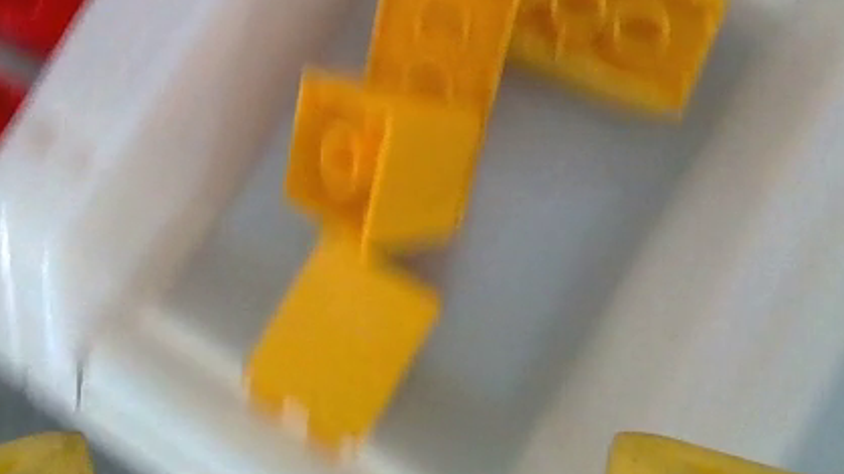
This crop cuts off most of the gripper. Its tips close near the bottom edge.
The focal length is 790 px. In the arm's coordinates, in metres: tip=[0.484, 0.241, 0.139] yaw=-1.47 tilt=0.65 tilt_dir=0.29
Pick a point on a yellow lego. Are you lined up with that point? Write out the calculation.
Yellow lego: pixel (618, 25)
Spot straight below the gripper: (415, 391)
Offset right in the picture ≈ 0.052 m
Offset up in the picture ≈ 0.087 m
Picture right, in the arm's axes = (cos(yaw), sin(yaw)) = (cos(-1.47), sin(-1.47)) = (0.101, -0.995)
Picture up, in the arm's axes = (-sin(yaw), cos(yaw)) = (0.995, 0.101)
Move = offset right × picture right + offset up × picture up = 0.052 × (0.101, -0.995) + 0.087 × (0.995, 0.101) = (0.092, -0.043) m
Target = tip + move = (0.484, 0.241) + (0.092, -0.043) = (0.576, 0.198) m
Length of the move = √(0.092² + (-0.043)²) = 0.102 m
Lined up (within 0.02 m)? 0.102 ≥ 0.02, so no
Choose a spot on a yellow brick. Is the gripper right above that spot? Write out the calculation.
Yellow brick: pixel (342, 341)
Spot straight below the gripper: (415, 391)
Offset right in the picture ≈ -0.014 m
Offset up in the picture ≈ 0.012 m
Picture right, in the arm's axes = (cos(yaw), sin(yaw)) = (cos(-1.47), sin(-1.47)) = (0.101, -0.995)
Picture up, in the arm's axes = (-sin(yaw), cos(yaw)) = (0.995, 0.101)
Move = offset right × picture right + offset up × picture up = -0.014 × (0.101, -0.995) + 0.012 × (0.995, 0.101) = (0.011, 0.015) m
Target = tip + move = (0.484, 0.241) + (0.011, 0.015) = (0.495, 0.256) m
Length of the move = √(0.011² + 0.015²) = 0.019 m
Lined up (within 0.02 m)? 0.019 < 0.02, so yes
